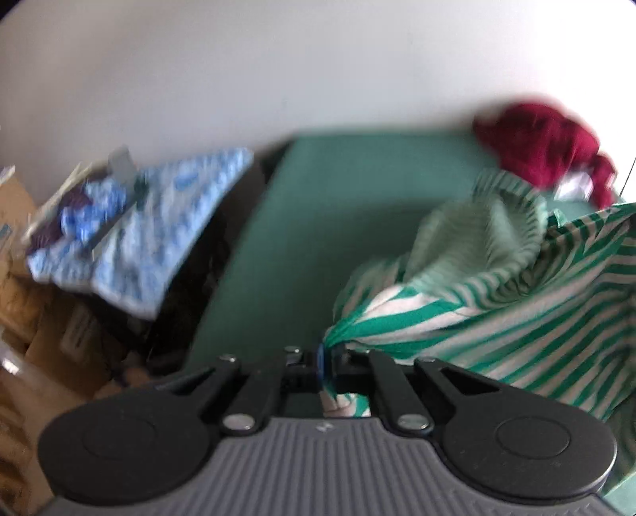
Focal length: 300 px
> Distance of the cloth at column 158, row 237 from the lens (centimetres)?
~45 cm
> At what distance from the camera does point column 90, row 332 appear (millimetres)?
~957 mm
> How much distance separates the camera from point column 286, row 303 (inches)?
~12 in
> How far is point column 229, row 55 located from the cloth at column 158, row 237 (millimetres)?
~425 mm
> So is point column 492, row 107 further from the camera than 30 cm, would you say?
yes
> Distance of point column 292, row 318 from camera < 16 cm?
no
